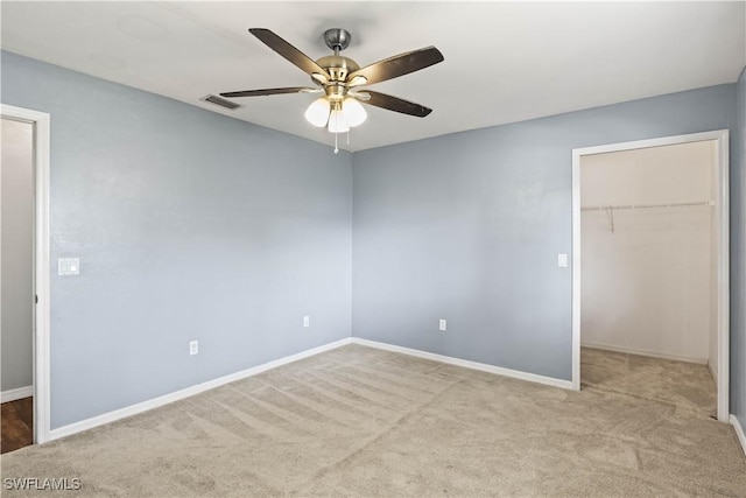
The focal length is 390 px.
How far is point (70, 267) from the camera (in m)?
2.637
